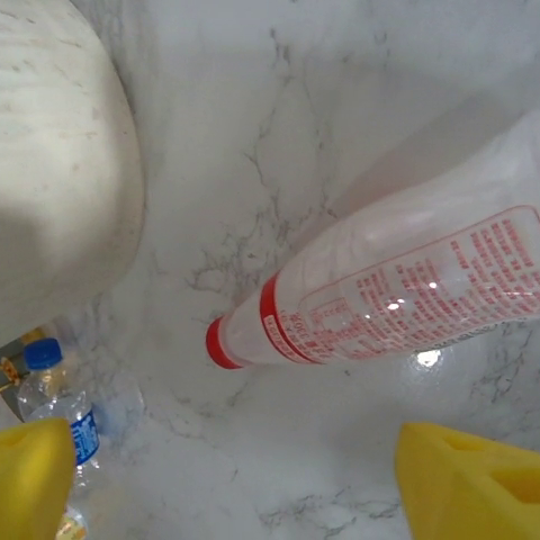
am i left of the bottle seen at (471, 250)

Yes

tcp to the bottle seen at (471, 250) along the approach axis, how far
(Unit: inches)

1.3 inches

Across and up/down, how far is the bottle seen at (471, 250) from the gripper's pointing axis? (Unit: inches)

2.3 inches right, 1.2 inches up

